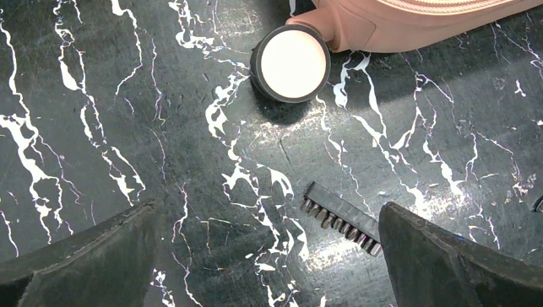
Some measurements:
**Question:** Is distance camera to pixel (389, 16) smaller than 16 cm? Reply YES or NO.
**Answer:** NO

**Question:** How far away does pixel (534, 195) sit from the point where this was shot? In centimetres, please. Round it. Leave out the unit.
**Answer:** 31

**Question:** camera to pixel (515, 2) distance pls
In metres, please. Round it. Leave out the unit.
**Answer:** 0.22

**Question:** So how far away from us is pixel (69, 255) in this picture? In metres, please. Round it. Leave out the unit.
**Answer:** 0.09

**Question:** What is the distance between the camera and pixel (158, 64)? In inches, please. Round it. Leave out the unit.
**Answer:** 12

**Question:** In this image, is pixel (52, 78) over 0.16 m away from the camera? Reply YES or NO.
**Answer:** YES

